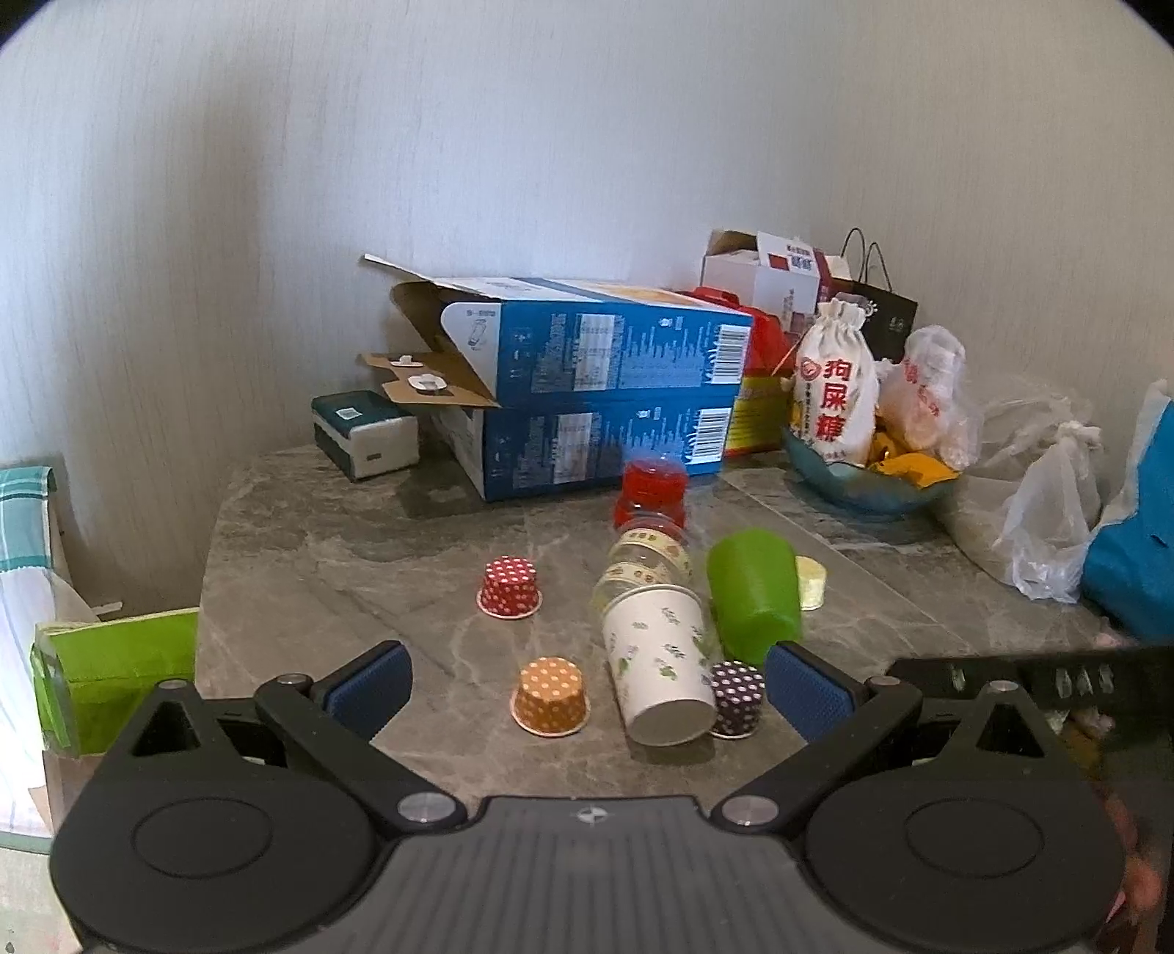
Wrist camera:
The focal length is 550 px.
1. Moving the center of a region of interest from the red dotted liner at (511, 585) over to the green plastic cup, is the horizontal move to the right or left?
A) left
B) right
B)
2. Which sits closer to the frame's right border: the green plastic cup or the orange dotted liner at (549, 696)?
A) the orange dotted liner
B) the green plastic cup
B)
